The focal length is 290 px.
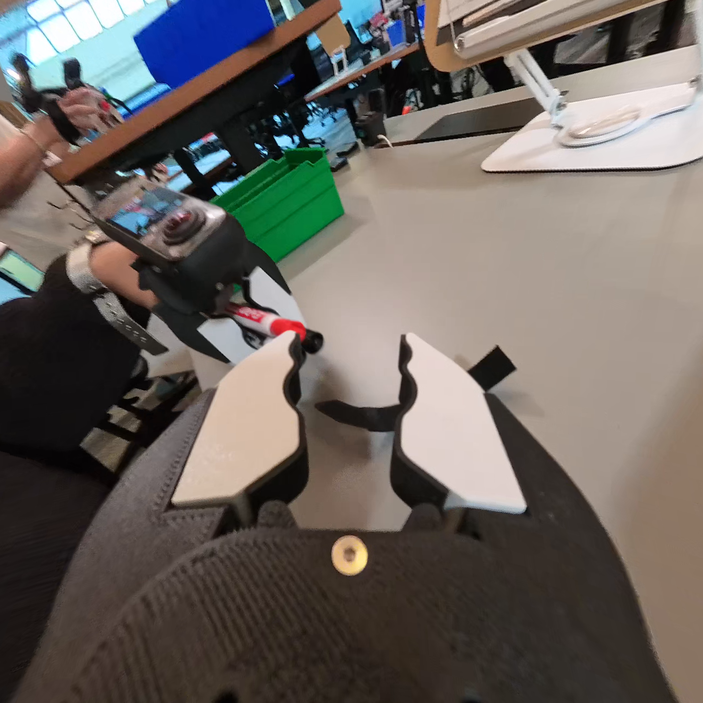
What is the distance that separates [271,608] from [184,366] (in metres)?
0.74

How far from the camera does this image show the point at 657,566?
127 mm

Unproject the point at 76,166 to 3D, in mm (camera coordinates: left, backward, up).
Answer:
(541, -581, 364)

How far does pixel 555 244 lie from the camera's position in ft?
0.88

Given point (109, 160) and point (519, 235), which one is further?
point (109, 160)

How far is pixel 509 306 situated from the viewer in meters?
0.25

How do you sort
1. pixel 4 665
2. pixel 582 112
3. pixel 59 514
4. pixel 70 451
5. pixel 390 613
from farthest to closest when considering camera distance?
pixel 582 112 → pixel 70 451 → pixel 59 514 → pixel 4 665 → pixel 390 613

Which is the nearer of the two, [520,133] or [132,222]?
[132,222]

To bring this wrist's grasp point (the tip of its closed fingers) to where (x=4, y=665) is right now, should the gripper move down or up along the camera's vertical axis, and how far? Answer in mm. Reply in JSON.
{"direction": "down", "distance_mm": 181}

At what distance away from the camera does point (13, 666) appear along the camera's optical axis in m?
0.17

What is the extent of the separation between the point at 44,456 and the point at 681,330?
57.0 centimetres

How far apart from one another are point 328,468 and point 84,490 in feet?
0.79

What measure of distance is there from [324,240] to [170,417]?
1.23 meters

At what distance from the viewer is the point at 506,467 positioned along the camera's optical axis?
0.07 metres

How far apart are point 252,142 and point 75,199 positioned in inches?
16.59

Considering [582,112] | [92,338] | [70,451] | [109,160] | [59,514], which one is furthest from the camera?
[109,160]

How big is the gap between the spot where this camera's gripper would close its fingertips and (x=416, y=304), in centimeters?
16.9

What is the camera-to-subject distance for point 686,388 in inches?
6.35

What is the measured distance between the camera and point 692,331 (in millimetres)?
178

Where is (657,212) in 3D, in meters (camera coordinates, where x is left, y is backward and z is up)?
(-0.252, -0.243, 0.114)

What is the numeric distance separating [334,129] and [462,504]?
6001mm

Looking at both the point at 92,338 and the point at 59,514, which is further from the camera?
the point at 92,338

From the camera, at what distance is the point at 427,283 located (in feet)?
1.01

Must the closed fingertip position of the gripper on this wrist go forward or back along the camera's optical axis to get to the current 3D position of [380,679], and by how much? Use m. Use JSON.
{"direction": "back", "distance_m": 0.107}

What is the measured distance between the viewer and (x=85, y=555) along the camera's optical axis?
0.174 feet

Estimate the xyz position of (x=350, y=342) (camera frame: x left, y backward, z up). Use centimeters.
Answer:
(0.1, -30.1, 0.9)

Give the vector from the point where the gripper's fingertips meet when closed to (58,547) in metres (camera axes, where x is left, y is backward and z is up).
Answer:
(0.214, -0.070, -0.150)
